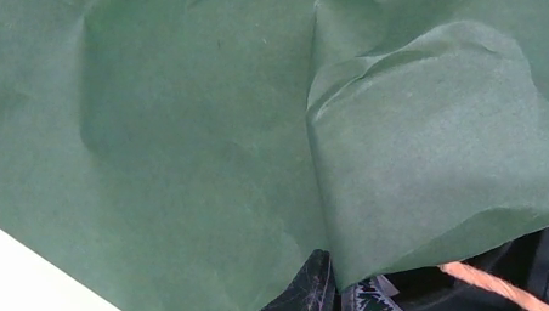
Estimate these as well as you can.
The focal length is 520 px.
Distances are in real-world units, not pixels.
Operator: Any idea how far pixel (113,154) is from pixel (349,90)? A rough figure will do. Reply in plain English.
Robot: The segment joining pixel (113,154) and pixel (349,90) has a length of 10 cm.
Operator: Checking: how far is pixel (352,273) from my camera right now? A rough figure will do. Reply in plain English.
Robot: From where the picture was taken, pixel (352,273) is about 11 cm away.
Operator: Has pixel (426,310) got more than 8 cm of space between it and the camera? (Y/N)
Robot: Y.
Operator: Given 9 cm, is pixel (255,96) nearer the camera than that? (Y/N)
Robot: N.
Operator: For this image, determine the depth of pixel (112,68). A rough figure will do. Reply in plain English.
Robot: Seen from the camera, pixel (112,68) lies at a depth of 19 cm.
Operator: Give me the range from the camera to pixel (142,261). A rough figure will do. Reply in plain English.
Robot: From the lens, pixel (142,261) is about 19 cm away.
